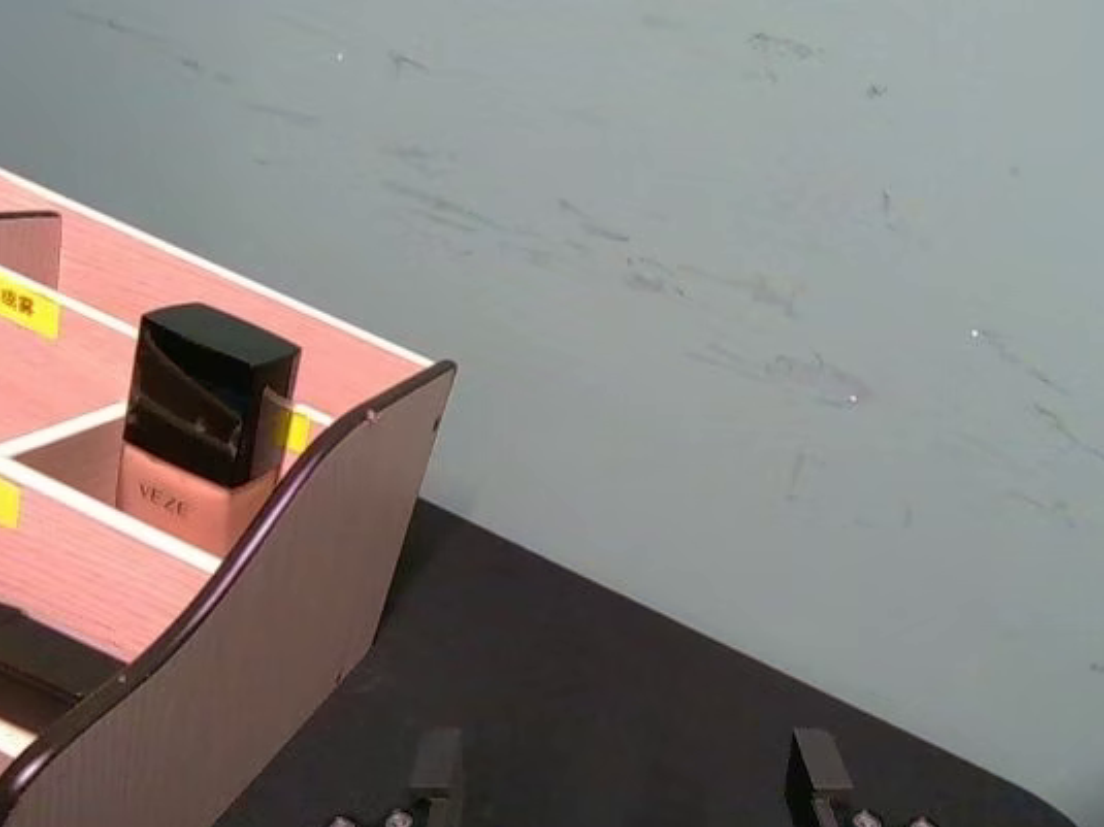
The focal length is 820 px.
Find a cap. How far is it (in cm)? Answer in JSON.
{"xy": [211, 376], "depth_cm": 22.2}
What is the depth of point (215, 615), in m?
0.20
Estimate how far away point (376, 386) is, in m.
0.30
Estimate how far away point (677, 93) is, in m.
0.38
